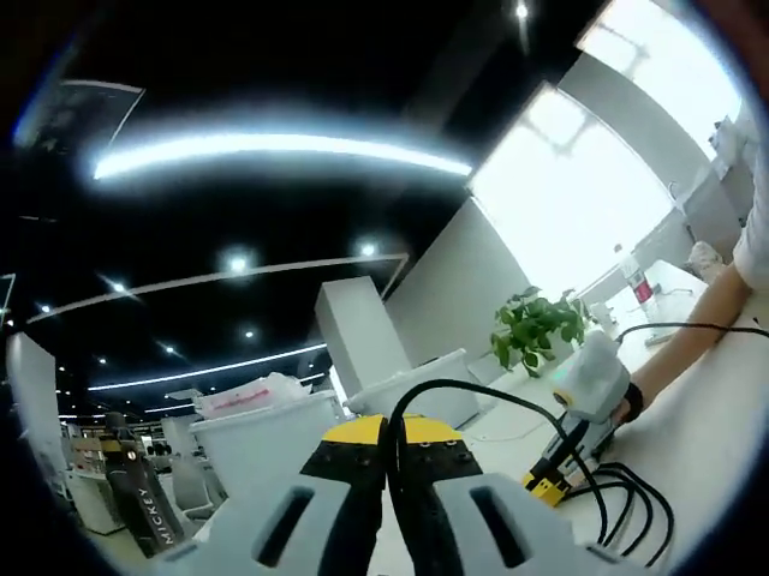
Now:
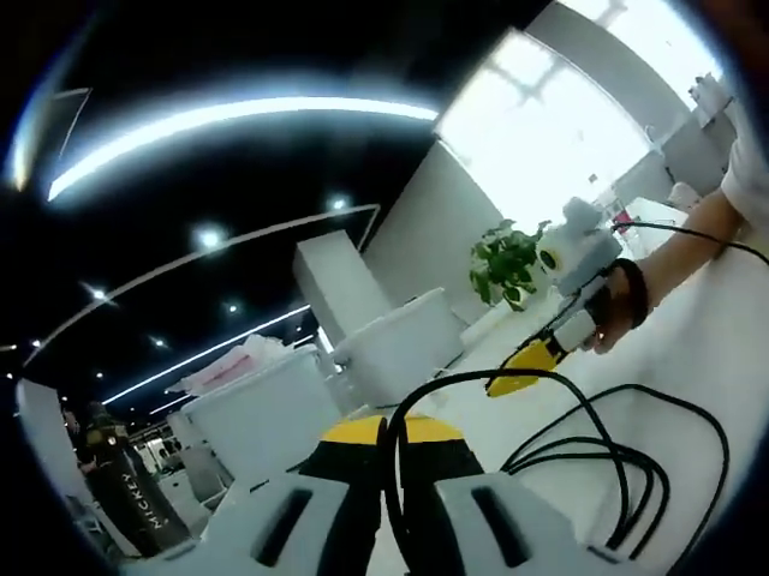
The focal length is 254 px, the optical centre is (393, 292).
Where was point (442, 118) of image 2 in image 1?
[476, 174]
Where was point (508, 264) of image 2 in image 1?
[530, 331]
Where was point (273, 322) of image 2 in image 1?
[287, 354]
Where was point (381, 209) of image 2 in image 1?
[408, 260]
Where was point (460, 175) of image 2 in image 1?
[489, 234]
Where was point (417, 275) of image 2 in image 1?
[437, 329]
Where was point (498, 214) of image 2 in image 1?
[523, 277]
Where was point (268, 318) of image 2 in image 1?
[283, 350]
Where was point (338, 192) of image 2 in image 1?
[368, 238]
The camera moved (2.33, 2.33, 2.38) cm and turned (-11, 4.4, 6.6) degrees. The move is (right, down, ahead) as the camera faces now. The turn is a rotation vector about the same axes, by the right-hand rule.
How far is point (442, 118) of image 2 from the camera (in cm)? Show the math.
Match in image 1: (476, 174)
Lens distortion: too large to triangulate
Estimated depth: about 251.5 cm
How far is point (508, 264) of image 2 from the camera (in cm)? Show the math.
Match in image 1: (530, 331)
Lens distortion: too large to triangulate
Estimated depth: about 83.0 cm
